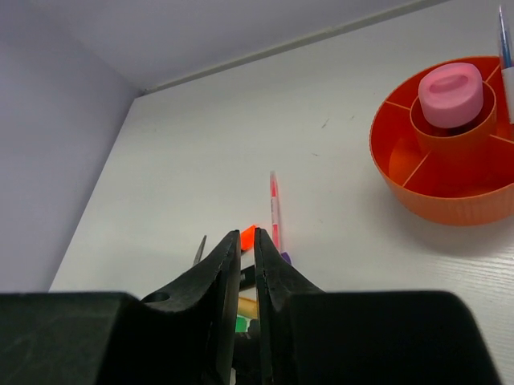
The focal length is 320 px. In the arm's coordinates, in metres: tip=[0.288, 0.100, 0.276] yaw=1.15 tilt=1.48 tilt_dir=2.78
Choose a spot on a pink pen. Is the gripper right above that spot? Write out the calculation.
Pink pen: at (274, 186)
Where the gripper would land: (389, 326)
Error right in the picture ≈ -0.121 m
Error up in the picture ≈ 0.215 m
Picture right, in the arm's axes = (cos(yaw), sin(yaw)) = (cos(1.15), sin(1.15)) = (0.408, 0.913)
Picture up, in the arm's axes = (-sin(yaw), cos(yaw)) = (-0.913, 0.408)
Move = error right × picture right + error up × picture up = -0.121 × (0.408, 0.913) + 0.215 × (-0.913, 0.408) = (-0.246, -0.023) m
Goal = tip + move = (0.288, 0.100) + (-0.246, -0.023) = (0.042, 0.077) m
Length of the move = √((-0.246)² + (-0.023)²) = 0.247 m
Lined up (within 0.02 m)? 0.247 ≥ 0.02, so no
